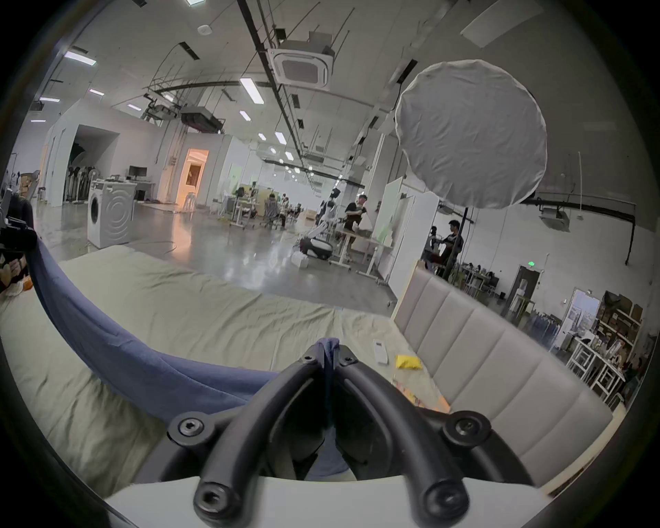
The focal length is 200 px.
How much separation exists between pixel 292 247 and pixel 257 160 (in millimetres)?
4709

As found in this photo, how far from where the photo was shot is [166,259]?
1.949 meters

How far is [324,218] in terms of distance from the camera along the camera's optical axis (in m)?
3.999

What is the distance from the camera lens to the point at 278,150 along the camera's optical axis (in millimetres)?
6933

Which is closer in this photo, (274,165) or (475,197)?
(475,197)

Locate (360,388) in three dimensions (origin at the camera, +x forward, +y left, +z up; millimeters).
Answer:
(69, -12, -51)

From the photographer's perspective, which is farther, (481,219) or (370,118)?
(481,219)

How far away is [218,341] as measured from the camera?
55.0cm

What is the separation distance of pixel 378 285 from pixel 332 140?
6295 mm

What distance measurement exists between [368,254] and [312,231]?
6.772 feet

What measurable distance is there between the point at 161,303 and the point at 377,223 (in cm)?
432.0

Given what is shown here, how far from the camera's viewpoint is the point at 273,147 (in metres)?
6.858

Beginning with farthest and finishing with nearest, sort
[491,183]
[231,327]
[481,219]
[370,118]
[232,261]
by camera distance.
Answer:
[481,219] → [370,118] → [232,261] → [491,183] → [231,327]

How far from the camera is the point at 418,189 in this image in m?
6.234

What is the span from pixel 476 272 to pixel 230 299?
9.277 m

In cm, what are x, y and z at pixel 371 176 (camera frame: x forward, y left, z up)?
(549.4, -126.5, 268.9)

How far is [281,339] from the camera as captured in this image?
68.1 centimetres

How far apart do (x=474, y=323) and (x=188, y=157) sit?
868.2 cm

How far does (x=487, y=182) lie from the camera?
0.738 meters

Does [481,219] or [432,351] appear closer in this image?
[432,351]

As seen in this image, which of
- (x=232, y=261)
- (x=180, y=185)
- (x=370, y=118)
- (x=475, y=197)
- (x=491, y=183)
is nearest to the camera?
(x=491, y=183)

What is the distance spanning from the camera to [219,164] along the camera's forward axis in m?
5.704

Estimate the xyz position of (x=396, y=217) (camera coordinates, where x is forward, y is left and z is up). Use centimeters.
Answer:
(393.5, -141.0, 99.1)
